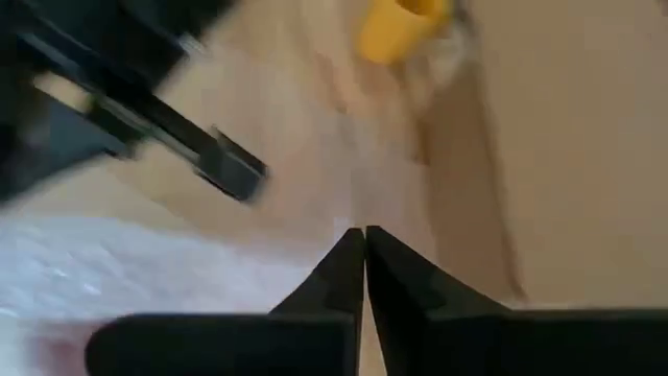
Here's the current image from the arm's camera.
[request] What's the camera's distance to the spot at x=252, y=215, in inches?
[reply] About 13.5 inches.
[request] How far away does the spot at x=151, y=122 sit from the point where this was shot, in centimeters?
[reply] About 14.5 centimeters.
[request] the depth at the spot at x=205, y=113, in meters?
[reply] About 0.361 meters.
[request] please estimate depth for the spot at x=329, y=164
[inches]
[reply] About 15.6 inches.
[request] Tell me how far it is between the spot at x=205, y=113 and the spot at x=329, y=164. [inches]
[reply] About 5.8 inches.
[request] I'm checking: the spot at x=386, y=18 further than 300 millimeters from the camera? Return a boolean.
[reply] True
